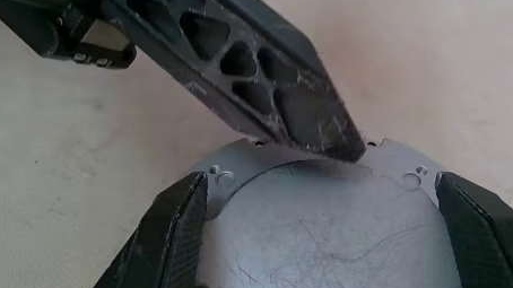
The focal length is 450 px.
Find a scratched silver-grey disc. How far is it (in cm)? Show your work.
Pixel: (328, 275)
Edge pixels: (199, 282), (453, 262)
Apparent size = √((453 − 199)² + (282 − 262)²) = 255 px
Actual size ≈ 5.2 cm
Depth = focal length × actual size / apparent size = 450 × 5.2 / 255 = 9.2 cm
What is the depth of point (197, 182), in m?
0.10
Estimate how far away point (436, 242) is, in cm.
9.5
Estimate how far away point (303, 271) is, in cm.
9.1
